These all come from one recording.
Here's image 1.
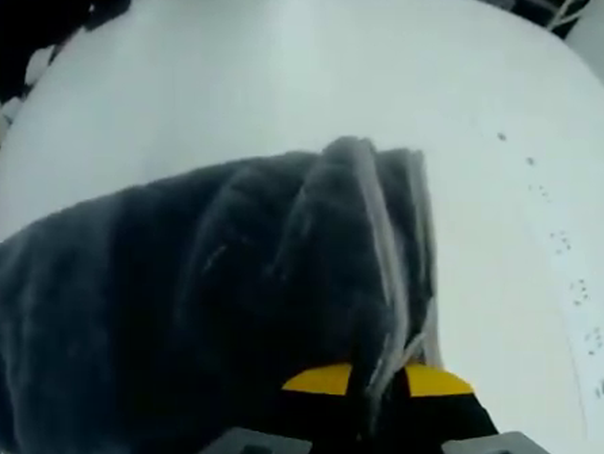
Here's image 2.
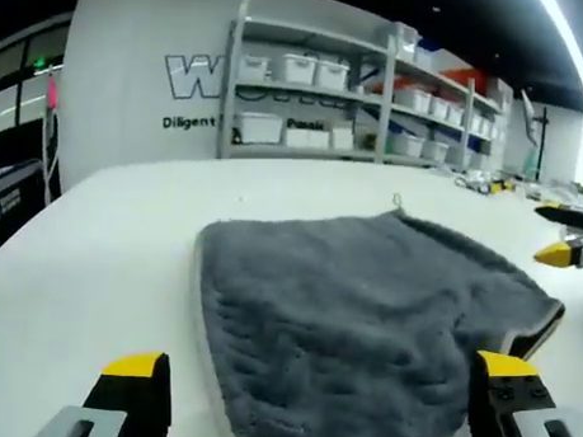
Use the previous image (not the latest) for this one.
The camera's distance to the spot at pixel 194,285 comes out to 125 millimeters.
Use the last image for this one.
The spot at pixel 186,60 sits 2171 millimeters from the camera.
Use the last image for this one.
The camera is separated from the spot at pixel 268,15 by 2265 millimeters.
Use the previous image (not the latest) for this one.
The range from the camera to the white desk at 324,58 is 223 millimeters.
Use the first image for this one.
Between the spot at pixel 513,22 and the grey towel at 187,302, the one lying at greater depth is the spot at pixel 513,22.
